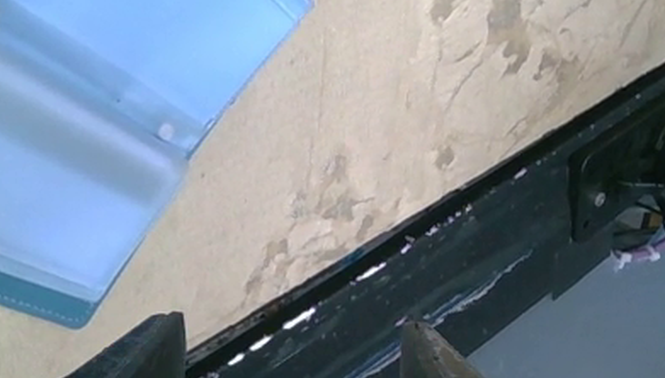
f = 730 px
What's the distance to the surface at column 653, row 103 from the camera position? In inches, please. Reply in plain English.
The range from the camera to the surface at column 653, row 103 is 18.9 in.

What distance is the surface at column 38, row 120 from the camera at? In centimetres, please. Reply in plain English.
In camera coordinates, the surface at column 38, row 120 has a depth of 22.4 cm.

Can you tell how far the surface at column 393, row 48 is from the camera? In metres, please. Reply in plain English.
From the lens, the surface at column 393, row 48 is about 0.322 m away.

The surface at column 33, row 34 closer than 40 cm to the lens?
Yep

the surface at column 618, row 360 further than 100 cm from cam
Nope

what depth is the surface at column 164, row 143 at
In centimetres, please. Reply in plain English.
The z-distance from the camera to the surface at column 164, row 143 is 25.8 cm.

